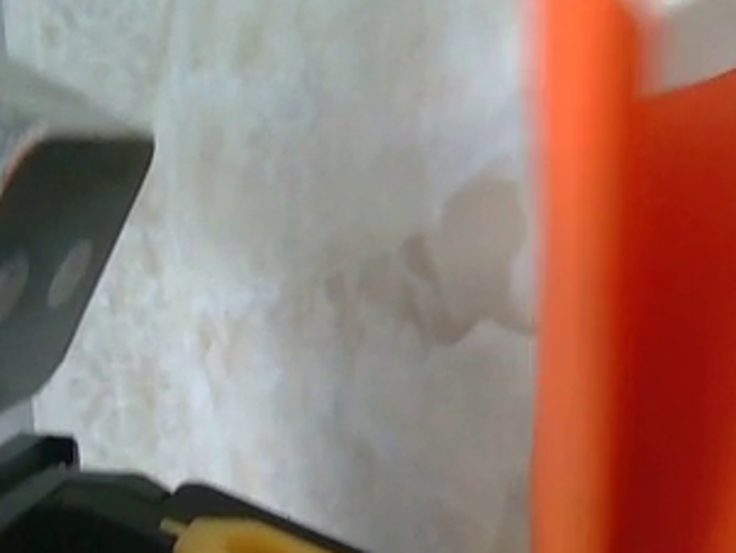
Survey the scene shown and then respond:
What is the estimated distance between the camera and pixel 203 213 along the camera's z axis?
28.7 centimetres

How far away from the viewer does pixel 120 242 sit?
1.232ft

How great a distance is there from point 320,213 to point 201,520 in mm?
79

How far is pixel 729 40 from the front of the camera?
0.110 metres

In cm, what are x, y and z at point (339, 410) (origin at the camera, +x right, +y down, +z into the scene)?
(-0.6, 2.9, 20.8)

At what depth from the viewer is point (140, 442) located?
1.202 feet

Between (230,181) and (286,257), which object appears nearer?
(286,257)

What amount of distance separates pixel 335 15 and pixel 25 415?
1.566 ft

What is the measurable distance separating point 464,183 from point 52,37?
360 millimetres

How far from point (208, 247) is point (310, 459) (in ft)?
0.279

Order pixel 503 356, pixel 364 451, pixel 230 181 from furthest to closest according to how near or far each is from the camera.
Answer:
1. pixel 230 181
2. pixel 364 451
3. pixel 503 356

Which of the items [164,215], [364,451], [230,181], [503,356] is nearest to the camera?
[503,356]

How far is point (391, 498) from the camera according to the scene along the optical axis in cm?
18.8

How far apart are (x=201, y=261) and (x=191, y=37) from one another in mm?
63

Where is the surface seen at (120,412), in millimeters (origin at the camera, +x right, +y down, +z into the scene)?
(-96, 55, 392)

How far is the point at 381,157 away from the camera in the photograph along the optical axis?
0.187 m

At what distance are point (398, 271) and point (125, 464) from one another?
24.5 centimetres

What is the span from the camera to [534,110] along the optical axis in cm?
14.3

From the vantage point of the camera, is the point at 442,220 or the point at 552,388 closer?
the point at 552,388

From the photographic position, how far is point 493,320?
6.05 inches

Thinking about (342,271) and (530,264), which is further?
(342,271)

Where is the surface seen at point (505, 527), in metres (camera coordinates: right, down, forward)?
(0.022, 0.041, 0.152)

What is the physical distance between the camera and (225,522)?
0.159 metres
